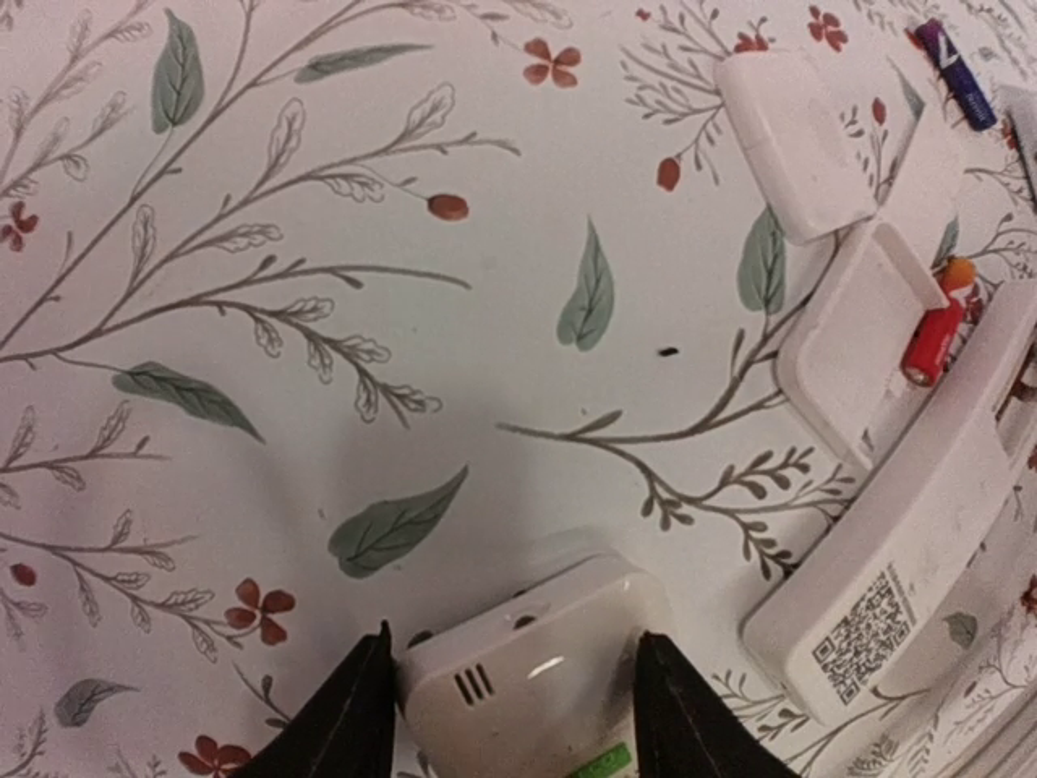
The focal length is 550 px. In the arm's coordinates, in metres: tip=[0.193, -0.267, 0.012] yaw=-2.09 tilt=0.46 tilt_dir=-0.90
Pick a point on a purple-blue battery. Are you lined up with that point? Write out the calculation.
Purple-blue battery: at (937, 44)
Going straight down, the gripper lands at: (516, 661)
Error right in the image ≈ 0.151 m
Error up in the image ≈ 0.168 m
Image right, in the arm's axes = (cos(yaw), sin(yaw)) = (cos(-2.09), sin(-2.09)) = (-0.496, -0.868)
Image up, in the arm's axes = (-sin(yaw), cos(yaw)) = (0.868, -0.496)
Move = error right · image right + error up · image up = 0.151 · (-0.496, -0.868) + 0.168 · (0.868, -0.496) = (0.071, -0.214) m
New position = tip + move = (0.193, -0.267) + (0.071, -0.214) = (0.264, -0.481) m
Distance to move = √(0.071² + (-0.214)²) = 0.225 m
Lined up (within 0.02 m)? 0.225 ≥ 0.02, so no
